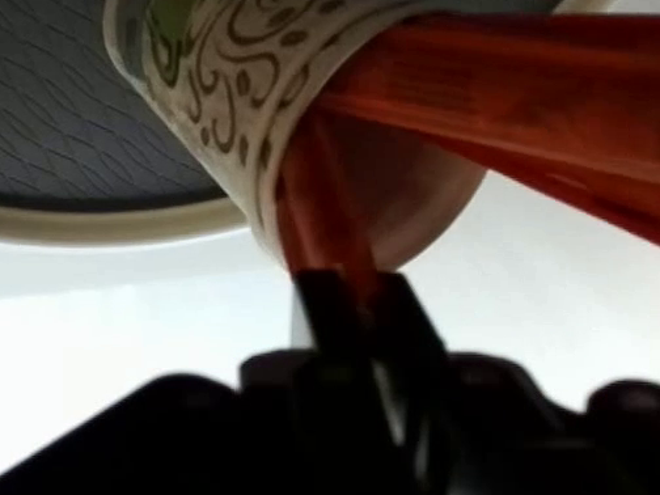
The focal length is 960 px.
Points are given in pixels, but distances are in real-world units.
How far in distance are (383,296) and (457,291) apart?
0.410 meters

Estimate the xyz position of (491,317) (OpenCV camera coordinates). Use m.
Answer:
(0.093, 0.041, 0.594)

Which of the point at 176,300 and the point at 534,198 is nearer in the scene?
the point at 176,300

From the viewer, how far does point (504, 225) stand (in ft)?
1.762

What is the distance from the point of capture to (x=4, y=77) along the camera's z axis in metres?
0.344

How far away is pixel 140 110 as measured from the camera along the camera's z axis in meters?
0.375

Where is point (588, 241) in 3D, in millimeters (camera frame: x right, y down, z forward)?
(142, -4, 570)

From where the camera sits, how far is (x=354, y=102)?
0.205m

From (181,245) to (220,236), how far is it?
0.020m

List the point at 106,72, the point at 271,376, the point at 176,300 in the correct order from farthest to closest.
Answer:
the point at 176,300, the point at 106,72, the point at 271,376

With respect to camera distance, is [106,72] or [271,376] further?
[106,72]

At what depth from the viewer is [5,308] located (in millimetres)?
449

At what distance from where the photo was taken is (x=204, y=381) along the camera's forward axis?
4.85 inches

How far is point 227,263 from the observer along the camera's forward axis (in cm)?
48.3

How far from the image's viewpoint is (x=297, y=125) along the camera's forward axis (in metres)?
0.208

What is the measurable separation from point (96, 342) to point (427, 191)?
31.2 cm

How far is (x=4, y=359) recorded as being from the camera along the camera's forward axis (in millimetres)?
474

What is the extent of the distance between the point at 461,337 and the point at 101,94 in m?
0.306

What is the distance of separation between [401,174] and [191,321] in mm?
306

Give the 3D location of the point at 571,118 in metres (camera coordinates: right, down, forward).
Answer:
(0.039, -0.021, 0.166)

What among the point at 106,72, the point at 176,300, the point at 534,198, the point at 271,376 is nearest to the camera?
the point at 271,376

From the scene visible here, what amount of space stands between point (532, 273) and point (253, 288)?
171mm
